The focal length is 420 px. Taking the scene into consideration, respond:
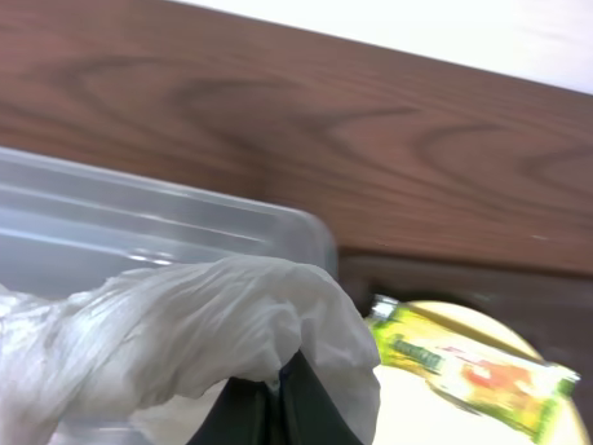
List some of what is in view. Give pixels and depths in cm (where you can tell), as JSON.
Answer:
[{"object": "crumpled white tissue", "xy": [162, 336], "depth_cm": 8.0}, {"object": "clear tub", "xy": [97, 227]}]

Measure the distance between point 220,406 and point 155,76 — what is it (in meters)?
0.300

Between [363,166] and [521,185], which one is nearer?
[363,166]

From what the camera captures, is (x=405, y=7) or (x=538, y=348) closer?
(x=538, y=348)

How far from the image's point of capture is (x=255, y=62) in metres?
0.344

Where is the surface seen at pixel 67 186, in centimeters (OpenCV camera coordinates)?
(-15.1, -2.3, 26.6)

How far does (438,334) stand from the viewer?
270mm

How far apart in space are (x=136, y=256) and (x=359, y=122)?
0.206 metres

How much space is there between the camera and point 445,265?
319mm

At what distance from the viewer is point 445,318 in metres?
0.276

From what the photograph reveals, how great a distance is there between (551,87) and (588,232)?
0.498ft

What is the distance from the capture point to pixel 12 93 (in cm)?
28.0

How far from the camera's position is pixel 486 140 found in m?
0.380

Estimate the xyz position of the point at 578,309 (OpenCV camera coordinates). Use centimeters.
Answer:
(21.8, 6.8, 33.8)

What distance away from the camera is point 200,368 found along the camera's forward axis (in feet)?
0.260

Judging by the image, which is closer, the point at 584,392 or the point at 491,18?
the point at 584,392

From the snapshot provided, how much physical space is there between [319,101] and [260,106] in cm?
5.1

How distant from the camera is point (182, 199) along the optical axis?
0.285 metres
